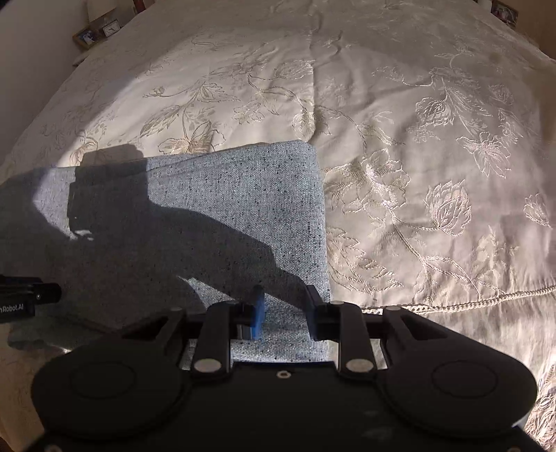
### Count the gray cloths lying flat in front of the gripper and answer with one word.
One

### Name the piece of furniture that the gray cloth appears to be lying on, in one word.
Bed

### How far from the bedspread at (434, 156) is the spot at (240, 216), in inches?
7.3 in

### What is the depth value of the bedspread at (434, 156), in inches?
8.3 in

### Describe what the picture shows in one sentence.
A black gripper is positioned over a gray cloth that lies on a pale, floral-patterned bedspread, with shadows falling across both.

